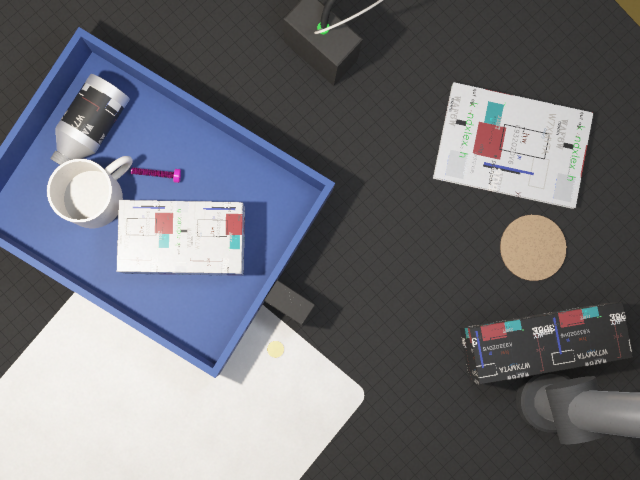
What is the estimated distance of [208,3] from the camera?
4.355 feet

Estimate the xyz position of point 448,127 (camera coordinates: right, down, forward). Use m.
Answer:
(0.181, -0.158, 1.312)

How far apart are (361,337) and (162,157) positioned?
0.37 m

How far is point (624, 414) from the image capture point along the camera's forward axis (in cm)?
100.0

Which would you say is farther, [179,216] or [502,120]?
[502,120]

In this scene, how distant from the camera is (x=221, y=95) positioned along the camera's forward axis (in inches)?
51.83

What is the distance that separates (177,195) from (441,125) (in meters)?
0.39

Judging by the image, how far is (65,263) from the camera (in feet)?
4.22

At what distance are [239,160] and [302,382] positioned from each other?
0.32 meters

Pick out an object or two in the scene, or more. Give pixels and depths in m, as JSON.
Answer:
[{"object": "bottle", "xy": [88, 120], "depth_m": 1.242}, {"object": "bolt", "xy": [158, 173], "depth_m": 1.288}]

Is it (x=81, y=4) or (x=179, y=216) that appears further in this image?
(x=81, y=4)

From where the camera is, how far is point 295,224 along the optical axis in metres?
1.30

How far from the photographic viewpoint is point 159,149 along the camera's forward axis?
1304 millimetres

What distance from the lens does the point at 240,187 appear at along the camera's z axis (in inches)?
51.29

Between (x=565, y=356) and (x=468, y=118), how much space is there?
0.35m

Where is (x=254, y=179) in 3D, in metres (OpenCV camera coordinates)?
(-0.092, -0.085, 1.304)

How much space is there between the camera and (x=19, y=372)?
127.3cm
